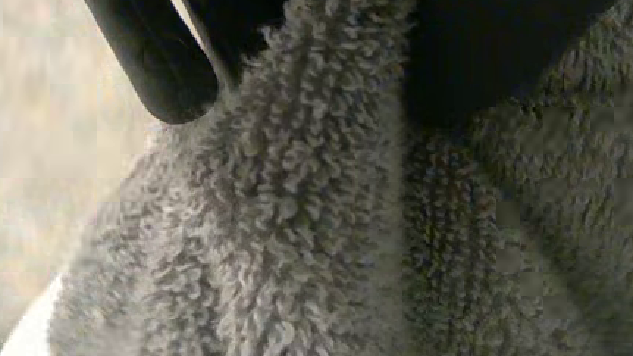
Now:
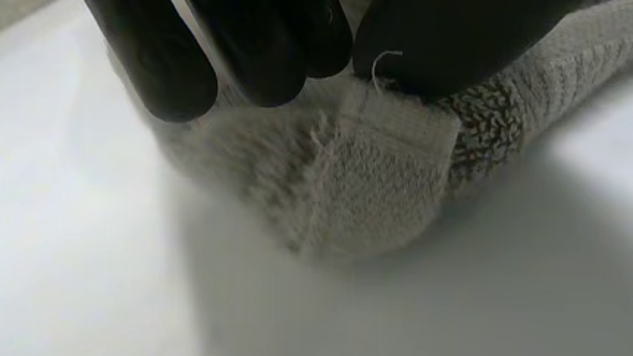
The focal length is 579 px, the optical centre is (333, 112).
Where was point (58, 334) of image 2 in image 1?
out of view
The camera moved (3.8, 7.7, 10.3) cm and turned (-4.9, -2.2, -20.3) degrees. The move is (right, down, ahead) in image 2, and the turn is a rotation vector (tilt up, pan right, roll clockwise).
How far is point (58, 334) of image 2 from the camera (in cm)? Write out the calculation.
Same point in image 1: out of view, so can't triangulate
Depth ≈ 14.9 cm
